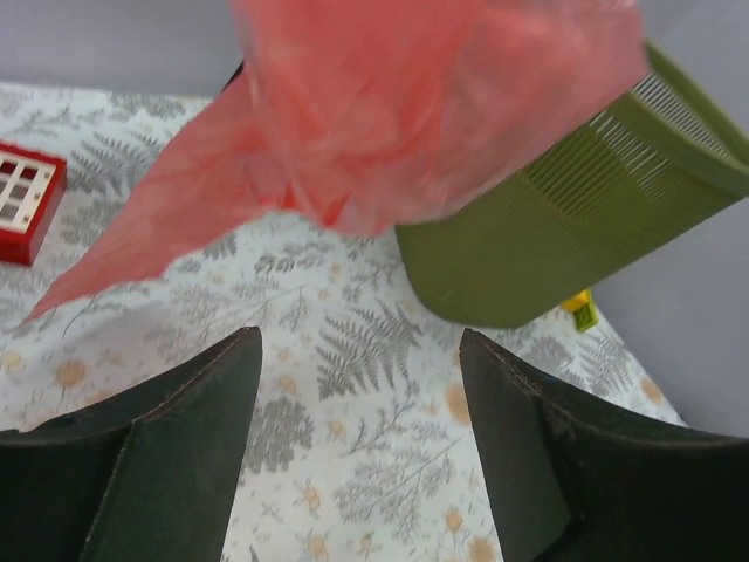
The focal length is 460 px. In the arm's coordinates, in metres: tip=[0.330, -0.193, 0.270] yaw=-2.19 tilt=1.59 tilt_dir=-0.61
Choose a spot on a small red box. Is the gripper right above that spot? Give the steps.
Small red box: pixel (32, 176)
Going straight down, the gripper lands at: (198, 518)
Error right in the image: about -0.195 m
Error up in the image: about 0.221 m
Image right, in the arm's axes = (cos(yaw), sin(yaw)) = (cos(-2.19), sin(-2.19)) = (-0.580, -0.814)
Image up, in the arm's axes = (-sin(yaw), cos(yaw)) = (0.814, -0.580)
Move = error right * image right + error up * image up = -0.195 * (-0.580, -0.814) + 0.221 * (0.814, -0.580) = (0.293, 0.031) m
Goal = tip + move = (0.330, -0.193) + (0.293, 0.031) = (0.623, -0.162) m
Distance to move = sqrt(0.293^2 + 0.031^2) = 0.295 m
Lined up (within 0.02 m)? 0.295 >= 0.02, so no
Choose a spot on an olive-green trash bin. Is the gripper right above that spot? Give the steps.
Olive-green trash bin: pixel (659, 163)
Going straight down, the gripper lands at: (198, 518)
Error right in the image: about 0.233 m
Error up in the image: about 0.212 m
Image right, in the arm's axes = (cos(yaw), sin(yaw)) = (cos(-2.19), sin(-2.19)) = (-0.580, -0.814)
Image up, in the arm's axes = (-sin(yaw), cos(yaw)) = (0.814, -0.580)
Move = error right * image right + error up * image up = 0.233 * (-0.580, -0.814) + 0.212 * (0.814, -0.580) = (0.037, -0.313) m
Goal = tip + move = (0.330, -0.193) + (0.037, -0.313) = (0.367, -0.506) m
Distance to move = sqrt(0.037^2 + (-0.313)^2) = 0.315 m
Lined up (within 0.02 m)? 0.315 >= 0.02, so no
